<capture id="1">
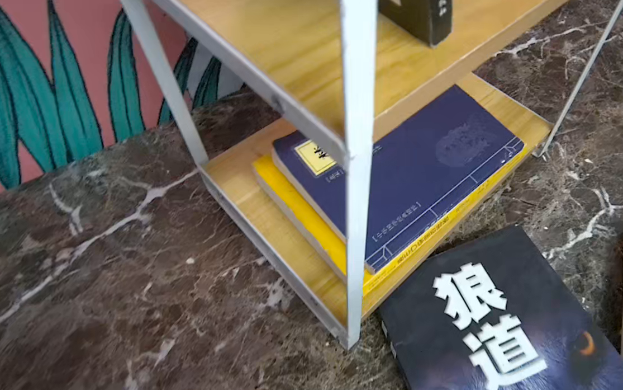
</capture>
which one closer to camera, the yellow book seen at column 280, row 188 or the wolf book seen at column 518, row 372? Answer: The wolf book
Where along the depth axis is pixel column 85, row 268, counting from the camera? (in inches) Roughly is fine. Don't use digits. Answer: Fourteen inches
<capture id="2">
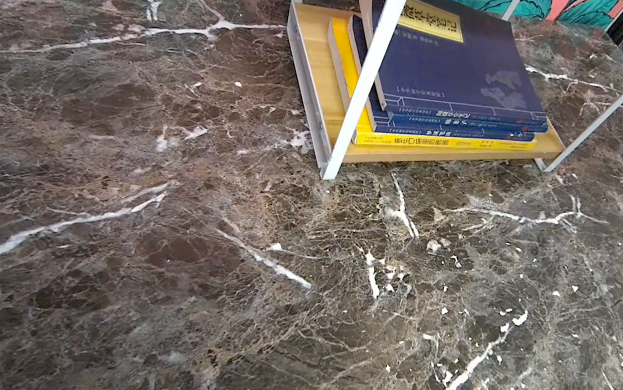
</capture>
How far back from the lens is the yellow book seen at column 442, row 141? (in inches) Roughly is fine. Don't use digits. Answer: Fourteen inches
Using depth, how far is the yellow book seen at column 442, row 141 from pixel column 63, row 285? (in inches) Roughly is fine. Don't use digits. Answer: Twelve inches
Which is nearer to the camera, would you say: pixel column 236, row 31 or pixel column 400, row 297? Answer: Pixel column 400, row 297
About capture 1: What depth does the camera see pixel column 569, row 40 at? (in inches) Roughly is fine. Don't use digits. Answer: Twenty inches
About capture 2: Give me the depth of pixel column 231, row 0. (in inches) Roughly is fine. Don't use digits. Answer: Nineteen inches
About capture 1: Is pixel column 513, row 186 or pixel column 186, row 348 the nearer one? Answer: Pixel column 186, row 348
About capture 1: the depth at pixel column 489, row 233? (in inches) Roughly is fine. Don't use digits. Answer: Thirteen inches
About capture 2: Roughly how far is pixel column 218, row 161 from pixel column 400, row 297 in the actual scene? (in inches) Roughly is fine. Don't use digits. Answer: Eight inches
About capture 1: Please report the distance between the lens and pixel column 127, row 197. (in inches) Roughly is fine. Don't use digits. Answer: Sixteen inches
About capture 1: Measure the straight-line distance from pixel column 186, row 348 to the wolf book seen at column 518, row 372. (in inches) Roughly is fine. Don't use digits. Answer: Ten inches
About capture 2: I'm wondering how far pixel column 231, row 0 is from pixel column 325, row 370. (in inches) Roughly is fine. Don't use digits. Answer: Sixteen inches
